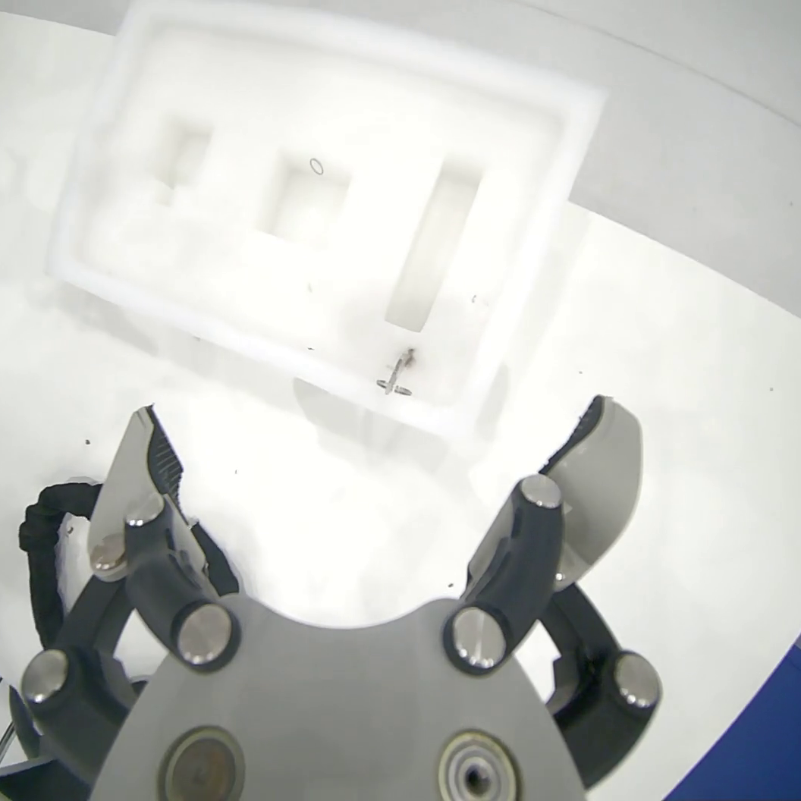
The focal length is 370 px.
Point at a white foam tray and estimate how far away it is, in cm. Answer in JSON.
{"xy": [324, 196], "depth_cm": 22.9}
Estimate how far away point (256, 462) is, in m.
0.277
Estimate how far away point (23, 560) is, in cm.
31.9
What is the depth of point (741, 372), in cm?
22.0
